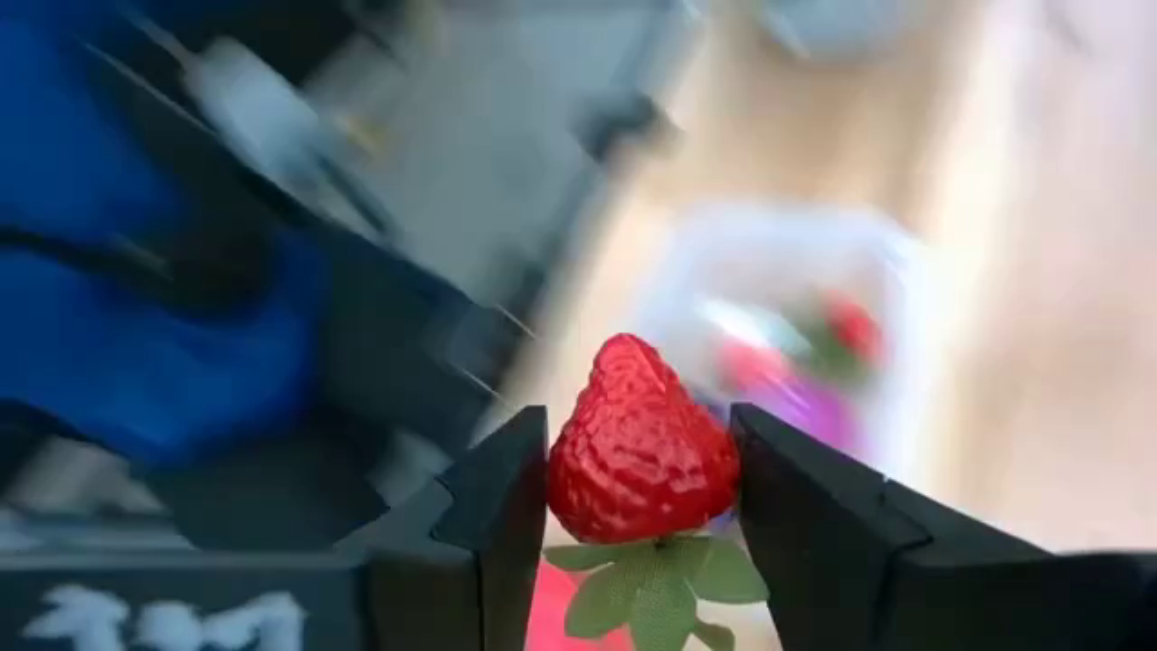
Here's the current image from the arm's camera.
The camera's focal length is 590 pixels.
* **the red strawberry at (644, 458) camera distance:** 93mm
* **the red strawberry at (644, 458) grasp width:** 30mm
